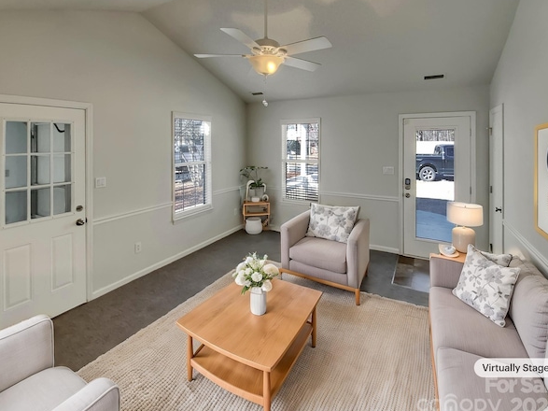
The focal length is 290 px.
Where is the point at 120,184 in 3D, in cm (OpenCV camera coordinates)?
(-178, -25, 342)

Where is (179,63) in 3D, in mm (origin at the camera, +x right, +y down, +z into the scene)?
(-1308, -1983, 4069)

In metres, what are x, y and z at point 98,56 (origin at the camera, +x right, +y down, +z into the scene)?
(-1.82, -1.55, 3.06)

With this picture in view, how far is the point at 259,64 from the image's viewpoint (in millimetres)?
2203

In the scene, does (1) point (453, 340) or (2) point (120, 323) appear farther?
(2) point (120, 323)

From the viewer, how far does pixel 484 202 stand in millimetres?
3862

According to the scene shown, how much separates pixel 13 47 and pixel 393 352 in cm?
394

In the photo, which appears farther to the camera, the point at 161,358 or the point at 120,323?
the point at 120,323

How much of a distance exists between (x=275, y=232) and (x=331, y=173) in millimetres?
1600

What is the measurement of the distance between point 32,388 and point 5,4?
2.74 metres

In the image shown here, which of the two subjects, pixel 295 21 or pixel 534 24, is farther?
pixel 295 21

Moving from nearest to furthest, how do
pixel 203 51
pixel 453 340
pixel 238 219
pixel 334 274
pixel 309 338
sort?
pixel 453 340
pixel 309 338
pixel 334 274
pixel 203 51
pixel 238 219

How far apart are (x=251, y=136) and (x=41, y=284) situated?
4.08 m

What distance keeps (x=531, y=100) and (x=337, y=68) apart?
91.6 inches

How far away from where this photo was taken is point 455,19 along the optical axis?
2784 millimetres

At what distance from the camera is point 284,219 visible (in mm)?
5640

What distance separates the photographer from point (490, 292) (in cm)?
188

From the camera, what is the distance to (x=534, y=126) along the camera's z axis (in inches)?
83.2

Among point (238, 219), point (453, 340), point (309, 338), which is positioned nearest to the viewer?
point (453, 340)

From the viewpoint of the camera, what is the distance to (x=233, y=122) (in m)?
5.41

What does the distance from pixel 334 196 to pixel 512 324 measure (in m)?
3.33

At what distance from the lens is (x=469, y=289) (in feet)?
6.63

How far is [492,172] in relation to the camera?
3.62m
